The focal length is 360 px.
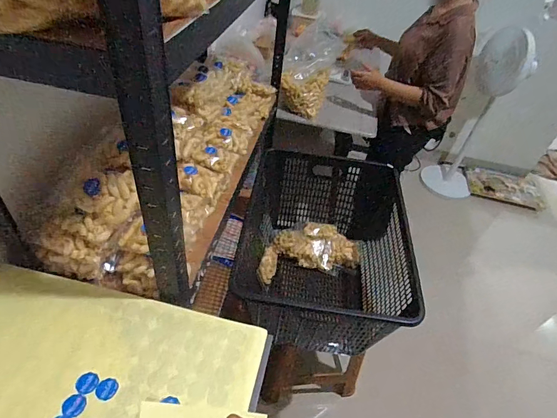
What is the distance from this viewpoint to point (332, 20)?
1783 millimetres

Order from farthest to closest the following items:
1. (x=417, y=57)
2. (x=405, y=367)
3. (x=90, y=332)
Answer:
(x=405, y=367)
(x=417, y=57)
(x=90, y=332)

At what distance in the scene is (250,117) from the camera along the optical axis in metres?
1.05

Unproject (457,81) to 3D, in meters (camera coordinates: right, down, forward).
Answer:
(0.571, -0.408, 1.151)

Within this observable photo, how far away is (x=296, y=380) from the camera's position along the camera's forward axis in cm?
137.8

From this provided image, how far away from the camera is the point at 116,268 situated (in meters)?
0.63

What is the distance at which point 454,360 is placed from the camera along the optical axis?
1.85 metres

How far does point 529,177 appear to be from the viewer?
2193mm

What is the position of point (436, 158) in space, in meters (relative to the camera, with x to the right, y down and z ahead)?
(0.973, -0.314, 2.224)

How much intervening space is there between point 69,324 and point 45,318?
0.04 m

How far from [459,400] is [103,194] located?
74.19 inches

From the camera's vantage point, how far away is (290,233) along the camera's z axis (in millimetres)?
1171

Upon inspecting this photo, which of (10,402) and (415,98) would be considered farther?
(415,98)

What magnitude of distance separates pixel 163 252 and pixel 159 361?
162mm

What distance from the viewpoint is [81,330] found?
0.55 m

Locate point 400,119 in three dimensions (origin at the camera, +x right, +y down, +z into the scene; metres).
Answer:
(0.440, -0.322, 1.304)

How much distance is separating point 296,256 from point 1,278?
2.454 ft

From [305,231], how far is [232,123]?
1.476 feet

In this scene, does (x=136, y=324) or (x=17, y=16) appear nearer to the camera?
(x=17, y=16)

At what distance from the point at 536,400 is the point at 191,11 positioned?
75.70 inches

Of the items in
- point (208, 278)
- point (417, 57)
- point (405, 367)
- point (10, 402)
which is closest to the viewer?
point (10, 402)

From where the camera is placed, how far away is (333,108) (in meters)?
1.34
